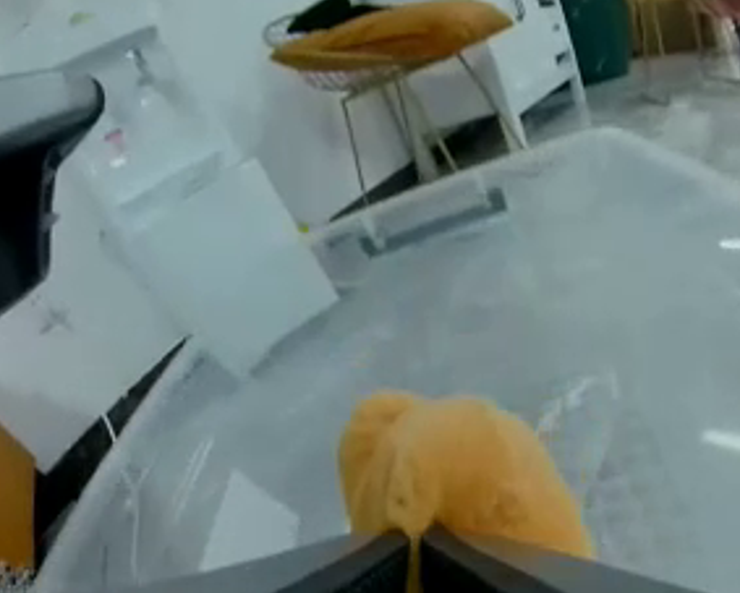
Query: Depth of the point at (202, 35) from the viewer?
Result: 101.1 cm.
Query: Distance of the point at (210, 283) from the lens?
Result: 77.5 cm.
Query: What's the camera's distance to the point at (113, 43)?
Result: 63.1 cm.
Query: how about the point at (207, 105), is it farther than 100 cm from the camera
Result: No.
Query: What's the distance to the point at (720, 111) from the camera position?
Result: 101.0 cm.
Query: Judging from the image, how far is the point at (309, 77) from the point at (202, 35)?
Result: 35.5 cm.
Query: So how far away from us is the point at (309, 77) in this picture?
Result: 101.2 cm.
